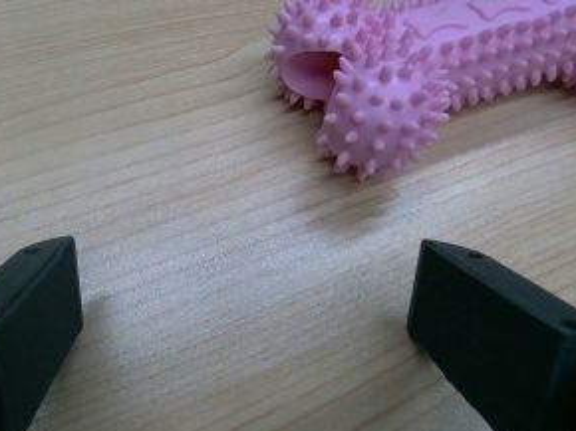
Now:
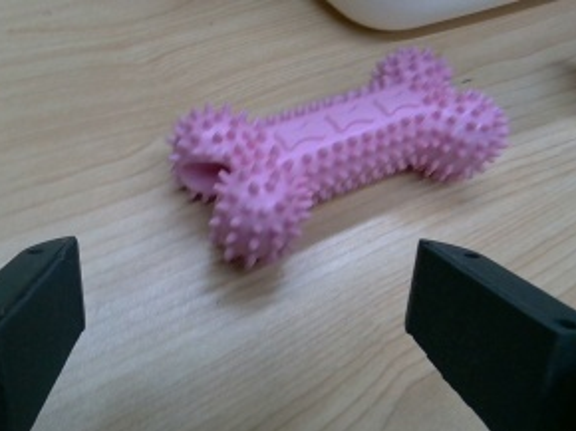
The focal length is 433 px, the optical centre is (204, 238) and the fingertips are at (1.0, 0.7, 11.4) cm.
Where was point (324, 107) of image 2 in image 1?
out of view
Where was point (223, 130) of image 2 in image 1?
[343, 12]
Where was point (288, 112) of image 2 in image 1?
[419, 0]
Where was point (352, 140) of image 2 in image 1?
[504, 29]
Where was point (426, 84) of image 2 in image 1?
out of view
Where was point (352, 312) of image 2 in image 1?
[485, 242]
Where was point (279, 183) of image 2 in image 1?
[415, 72]
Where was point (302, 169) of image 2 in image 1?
[441, 61]
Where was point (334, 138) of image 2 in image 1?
[481, 26]
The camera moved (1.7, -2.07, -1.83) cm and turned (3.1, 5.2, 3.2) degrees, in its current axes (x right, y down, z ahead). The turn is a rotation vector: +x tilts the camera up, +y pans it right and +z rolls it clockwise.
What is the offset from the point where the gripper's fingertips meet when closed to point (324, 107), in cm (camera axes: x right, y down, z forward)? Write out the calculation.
Same point in image 1: out of view, so can't triangulate
Estimated depth ≈ 14.8 cm
Right of the camera = (x - centre x) * depth / focal length = (324 - 204) * 14.8 / 433 = 4.1 cm
Down from the camera = (y - centre y) * depth / focal length = (107 - 238) * 14.8 / 433 = -4.5 cm
Offset = (right, down, depth) - fingertips = (4.1, -4.5, 14.8) - (1.0, 0.7, 11.4) = (3.1, -5.2, 3.4) cm
Between the fingers? no
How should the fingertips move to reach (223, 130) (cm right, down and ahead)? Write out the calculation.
Same point in image 1: (343, 12)
Lens distortion: small
Corrected for the turn = (343, 12) rotated by (-3.1, -5.2, -3.2) degrees = (286, 40)
Shift in y = 40 - 130 = -90 px
Pixels from centre = 40 - 238 = -198 px
Depth = (focal length * move down - pixels from centre * move ahead) / shift = (433 * (-2.07) - (-198) * (-1.83)) / (-90) = (-896.31 - 362.34) / (-90) = -1258.65 / (-90) = 14.0 cm
Right of the camera = (x - centre x) * depth / focal length = (223 - 204) * 14.0 / 433 = 0.6 cm
Down from the camera = (y - centre y) * depth / focal length = (130 - 238) * 14.0 / 433 = -3.5 cm
Offset = (right, down, depth) - fingertips = (0.6, -3.5, 14.0) - (1.0, 0.7, 11.4) = (-0.4, -4.2, 2.6) cm
Between the fingers? no
